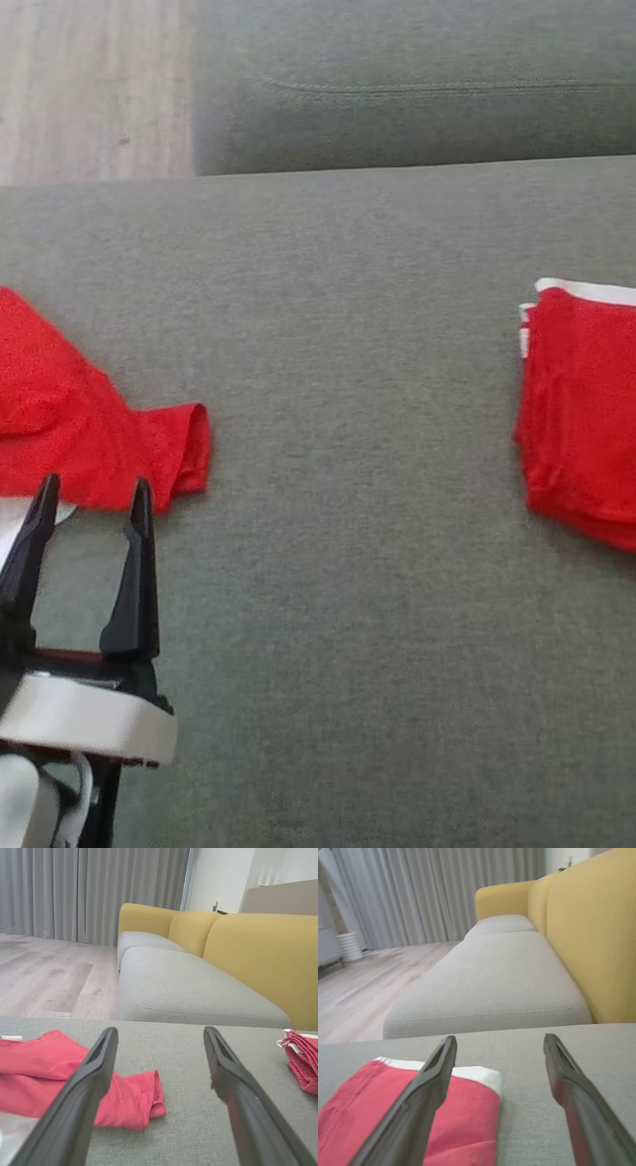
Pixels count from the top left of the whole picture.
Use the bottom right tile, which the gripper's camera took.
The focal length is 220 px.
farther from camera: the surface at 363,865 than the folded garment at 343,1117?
yes
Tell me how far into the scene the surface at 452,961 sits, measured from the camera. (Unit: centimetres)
That's 90.3 centimetres.
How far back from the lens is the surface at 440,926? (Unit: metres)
3.530 metres or so.
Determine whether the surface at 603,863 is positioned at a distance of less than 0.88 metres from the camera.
yes
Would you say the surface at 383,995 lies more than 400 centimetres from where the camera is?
no
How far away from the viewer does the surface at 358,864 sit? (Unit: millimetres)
I'd say 3286 millimetres.
